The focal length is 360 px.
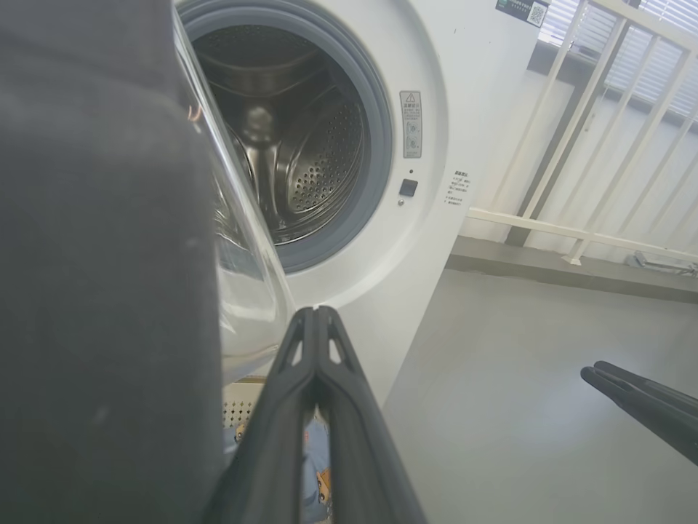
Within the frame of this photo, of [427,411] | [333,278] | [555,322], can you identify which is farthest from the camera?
[555,322]

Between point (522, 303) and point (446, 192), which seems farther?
point (522, 303)

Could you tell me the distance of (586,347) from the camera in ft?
3.767

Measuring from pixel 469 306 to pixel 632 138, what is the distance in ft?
2.964

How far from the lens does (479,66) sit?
1.366 ft

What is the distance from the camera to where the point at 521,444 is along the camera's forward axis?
29.26 inches

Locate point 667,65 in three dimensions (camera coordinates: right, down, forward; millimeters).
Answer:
(1081, -668, 1207)

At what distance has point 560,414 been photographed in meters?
0.852

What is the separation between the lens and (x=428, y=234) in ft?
1.692

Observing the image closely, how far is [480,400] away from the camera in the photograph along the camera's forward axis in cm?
82.8

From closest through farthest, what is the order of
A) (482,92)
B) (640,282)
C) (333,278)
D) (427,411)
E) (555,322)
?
(482,92), (333,278), (427,411), (555,322), (640,282)

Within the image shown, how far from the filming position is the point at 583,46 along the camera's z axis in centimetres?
118.6

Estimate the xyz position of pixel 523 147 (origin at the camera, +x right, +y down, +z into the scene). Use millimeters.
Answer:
(662, -437, 1389)

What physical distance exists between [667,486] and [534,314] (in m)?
0.597

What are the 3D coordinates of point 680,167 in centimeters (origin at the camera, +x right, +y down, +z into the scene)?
(127.7, -36.3, 140.0)

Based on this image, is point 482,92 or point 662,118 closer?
point 482,92

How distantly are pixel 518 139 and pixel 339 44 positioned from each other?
1.209 m

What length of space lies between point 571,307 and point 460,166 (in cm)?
116.3

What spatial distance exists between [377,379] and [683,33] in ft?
4.875

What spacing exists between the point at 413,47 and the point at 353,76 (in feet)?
0.242

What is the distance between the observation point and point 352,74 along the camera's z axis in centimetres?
39.8

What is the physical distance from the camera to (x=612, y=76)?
4.036 feet

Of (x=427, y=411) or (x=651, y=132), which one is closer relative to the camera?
(x=427, y=411)
